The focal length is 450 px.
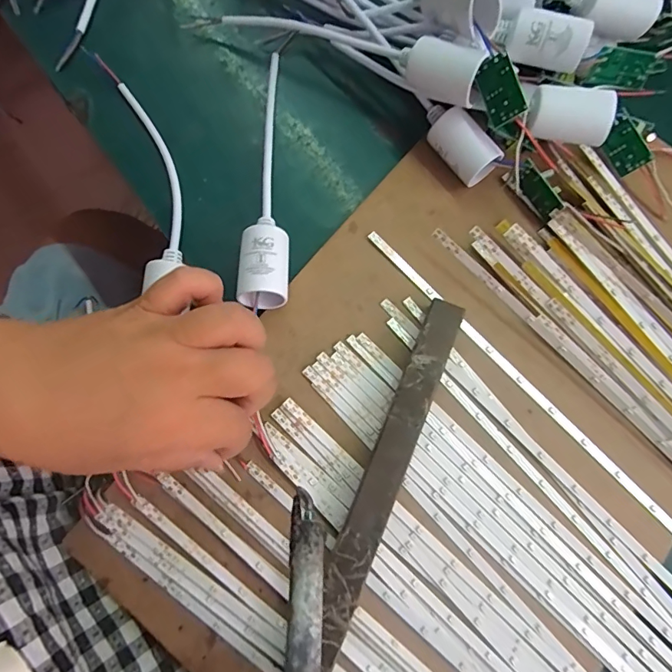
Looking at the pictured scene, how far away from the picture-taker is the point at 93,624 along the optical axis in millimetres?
238

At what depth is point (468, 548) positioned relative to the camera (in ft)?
0.818

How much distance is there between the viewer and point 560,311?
0.268 meters

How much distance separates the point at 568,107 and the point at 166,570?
1.115 ft

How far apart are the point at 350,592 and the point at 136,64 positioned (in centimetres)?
37.2

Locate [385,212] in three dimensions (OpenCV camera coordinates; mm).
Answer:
(32, -80, 293)

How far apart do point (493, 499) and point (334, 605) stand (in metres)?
0.104

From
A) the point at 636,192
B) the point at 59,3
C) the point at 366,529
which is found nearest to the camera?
the point at 366,529

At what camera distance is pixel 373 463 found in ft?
0.796

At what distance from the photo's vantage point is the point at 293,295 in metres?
0.279

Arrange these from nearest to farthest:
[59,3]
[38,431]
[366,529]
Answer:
[38,431]
[366,529]
[59,3]

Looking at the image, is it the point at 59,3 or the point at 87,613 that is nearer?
the point at 87,613

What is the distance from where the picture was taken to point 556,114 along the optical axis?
26.0 centimetres

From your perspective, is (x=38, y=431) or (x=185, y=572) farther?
(x=185, y=572)

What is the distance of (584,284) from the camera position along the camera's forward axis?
281mm

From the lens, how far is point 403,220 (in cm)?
29.2

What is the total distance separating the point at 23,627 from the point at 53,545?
0.247ft

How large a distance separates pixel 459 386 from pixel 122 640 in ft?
0.762

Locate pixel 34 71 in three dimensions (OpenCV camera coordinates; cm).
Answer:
(-73.7, -64.5, 110.7)

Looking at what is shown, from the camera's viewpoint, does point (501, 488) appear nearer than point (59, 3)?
Yes

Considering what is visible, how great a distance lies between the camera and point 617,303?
274 mm

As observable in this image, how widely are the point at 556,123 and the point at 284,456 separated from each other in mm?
247

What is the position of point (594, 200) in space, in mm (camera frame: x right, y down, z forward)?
(164, -86, 287)
